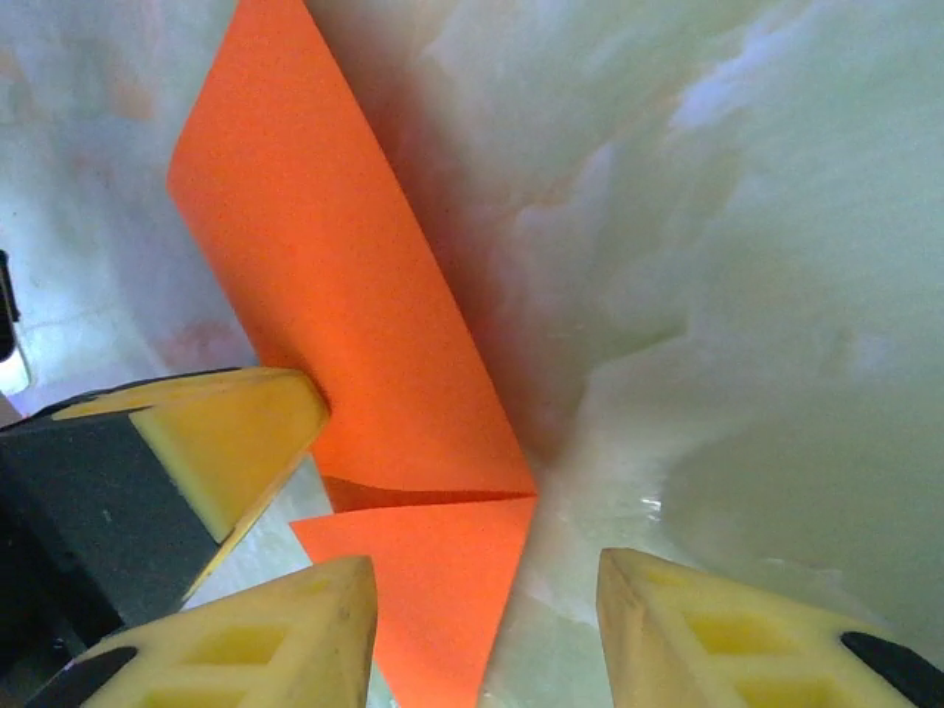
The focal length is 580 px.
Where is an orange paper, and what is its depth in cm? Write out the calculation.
Pixel: (283, 185)
Endpoints: (217, 57), (485, 664)
Apparent size = √((485 − 217)² + (664 − 57)²) = 664 px
Real size ≈ 15.5 cm
Depth = focal length × real size / apparent size = 580 × 15.5 / 664 = 13.5 cm
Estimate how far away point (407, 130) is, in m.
0.105
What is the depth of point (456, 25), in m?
0.090
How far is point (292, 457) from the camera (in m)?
0.141
